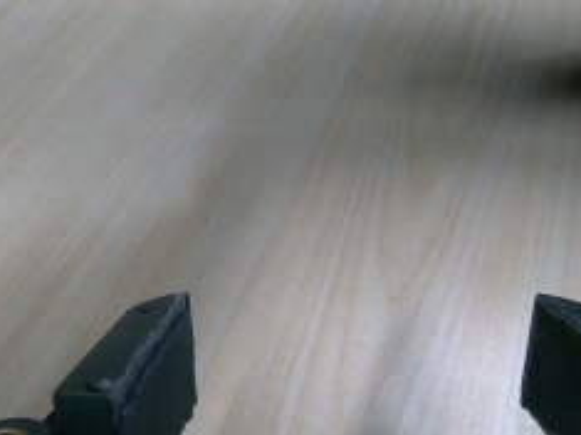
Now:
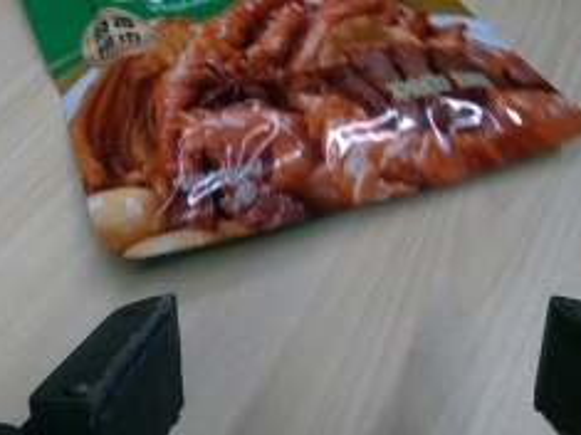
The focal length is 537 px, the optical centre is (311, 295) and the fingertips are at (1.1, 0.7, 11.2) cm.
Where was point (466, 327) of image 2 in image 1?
[396, 311]
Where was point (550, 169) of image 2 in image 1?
[469, 146]
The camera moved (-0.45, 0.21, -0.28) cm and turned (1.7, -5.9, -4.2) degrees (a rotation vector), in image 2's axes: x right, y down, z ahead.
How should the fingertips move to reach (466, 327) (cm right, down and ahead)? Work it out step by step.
Match in image 1: (396, 311)
Lens distortion: small
Corrected for the turn = (396, 311) rotated by (-1.7, 5.9, 4.2) degrees = (452, 336)
Disparity in x = 452 - 466 = -14 px
Pixels from centre = 452 - 311 = 141 px
Depth = (focal length * move right - pixels from centre * move ahead) / disparity = (537 * (-0.45) - 141 * (-0.28)) / (-14) = (-241.65 - (-39.48)) / (-14) = -202.17 / (-14) = 14.4 cm
Right of the camera = (x - centre x) * depth / focal length = (466 - 311) * 14.4 / 537 = 4.2 cm
Down from the camera = (y - centre y) * depth / focal length = (327 - 295) * 14.4 / 537 = 0.9 cm
Offset = (right, down, depth) - fingertips = (4.2, 0.9, 14.4) - (1.1, 0.7, 11.2) = (3.1, 0.2, 3.2) cm
Would closing now pinch that exact spot? no
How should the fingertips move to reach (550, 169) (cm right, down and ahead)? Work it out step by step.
Match in image 1: (469, 146)
Lens distortion: small
Corrected for the turn = (469, 146) rotated by (-1.7, 5.9, 4.2) degrees = (540, 172)
Disparity in x = 540 - 550 = -10 px
Pixels from centre = 540 - 311 = 229 px
Depth = (focal length * move right - pixels from centre * move ahead) / disparity = (537 * (-0.45) - 229 * (-0.28)) / (-10) = (-241.65 - (-64.12)) / (-10) = -177.53 / (-10) = 17.8 cm
Right of the camera = (x - centre x) * depth / focal length = (550 - 311) * 17.8 / 537 = 7.9 cm
Down from the camera = (y - centre y) * depth / focal length = (169 - 295) * 17.8 / 537 = -4.2 cm
Offset = (right, down, depth) - fingertips = (7.9, -4.2, 17.8) - (1.1, 0.7, 11.2) = (6.8, -4.9, 6.6) cm
Would closing now pinch that exact spot? no
